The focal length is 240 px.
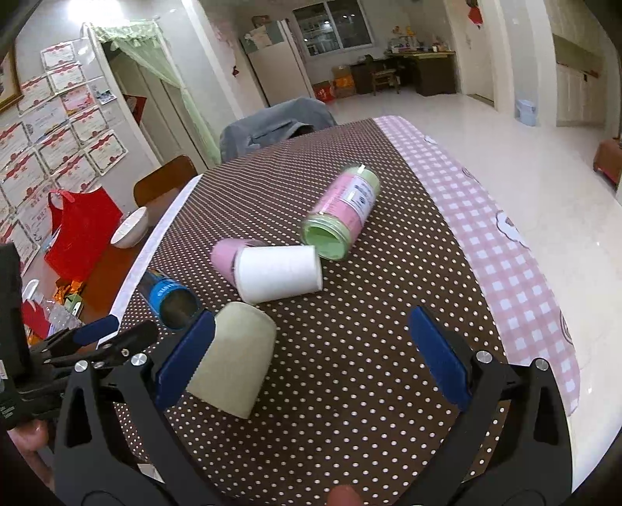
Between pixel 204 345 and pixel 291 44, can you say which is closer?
pixel 204 345

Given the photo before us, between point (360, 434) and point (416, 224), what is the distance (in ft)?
0.856

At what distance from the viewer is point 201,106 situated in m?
1.930

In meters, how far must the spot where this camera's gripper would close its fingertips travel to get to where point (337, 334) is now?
0.124

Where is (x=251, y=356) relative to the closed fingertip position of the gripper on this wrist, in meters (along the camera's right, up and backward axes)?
(-0.056, -0.068, -0.066)

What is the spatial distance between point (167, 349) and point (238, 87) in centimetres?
280.8

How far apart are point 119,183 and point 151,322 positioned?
1408mm

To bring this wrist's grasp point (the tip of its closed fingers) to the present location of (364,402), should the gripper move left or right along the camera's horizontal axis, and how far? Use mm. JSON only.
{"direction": "right", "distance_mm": 46}

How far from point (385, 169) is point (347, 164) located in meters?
0.090

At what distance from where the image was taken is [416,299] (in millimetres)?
231

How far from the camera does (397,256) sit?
0.922ft

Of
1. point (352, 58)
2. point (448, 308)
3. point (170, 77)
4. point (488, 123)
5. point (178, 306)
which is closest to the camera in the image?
point (448, 308)

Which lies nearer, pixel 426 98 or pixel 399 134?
pixel 399 134

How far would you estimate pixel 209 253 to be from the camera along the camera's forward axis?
0.411 meters

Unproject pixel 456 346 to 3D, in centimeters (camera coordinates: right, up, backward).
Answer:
(5.4, -3.9, -7.1)

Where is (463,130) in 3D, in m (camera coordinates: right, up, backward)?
(1.504, 1.085, -1.851)

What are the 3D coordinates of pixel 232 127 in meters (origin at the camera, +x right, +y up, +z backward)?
(-0.342, 0.486, -0.917)

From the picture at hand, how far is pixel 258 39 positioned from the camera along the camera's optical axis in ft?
8.430

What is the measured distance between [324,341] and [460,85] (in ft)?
13.614

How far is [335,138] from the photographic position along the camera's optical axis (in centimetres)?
60.5

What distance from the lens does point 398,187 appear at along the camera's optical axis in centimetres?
36.9

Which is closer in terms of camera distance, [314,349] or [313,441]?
[313,441]

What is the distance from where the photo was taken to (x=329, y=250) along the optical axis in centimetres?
29.7

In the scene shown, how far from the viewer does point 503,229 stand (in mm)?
244

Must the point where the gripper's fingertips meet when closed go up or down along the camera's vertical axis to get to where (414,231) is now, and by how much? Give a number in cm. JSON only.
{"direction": "up", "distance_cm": 4.9}

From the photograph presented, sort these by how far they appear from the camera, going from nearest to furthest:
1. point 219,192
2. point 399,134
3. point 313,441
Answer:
point 313,441, point 399,134, point 219,192

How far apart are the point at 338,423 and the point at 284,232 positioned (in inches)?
11.20
